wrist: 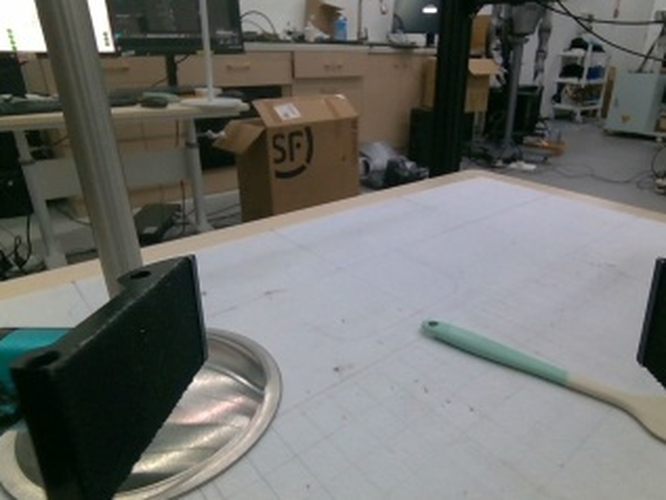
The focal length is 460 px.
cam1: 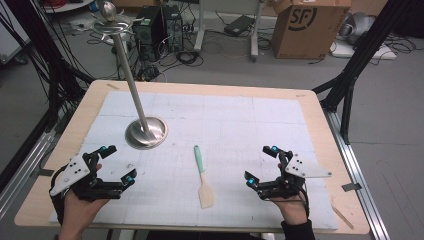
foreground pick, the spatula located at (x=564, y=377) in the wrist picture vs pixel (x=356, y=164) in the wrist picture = The spatula located at (x=564, y=377) in the wrist picture
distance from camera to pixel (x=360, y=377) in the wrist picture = 11.6 inches
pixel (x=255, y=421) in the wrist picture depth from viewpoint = 10.2 inches
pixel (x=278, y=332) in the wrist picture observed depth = 13.6 inches
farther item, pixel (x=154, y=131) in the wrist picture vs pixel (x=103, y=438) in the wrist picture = Pixel (x=154, y=131) in the wrist picture
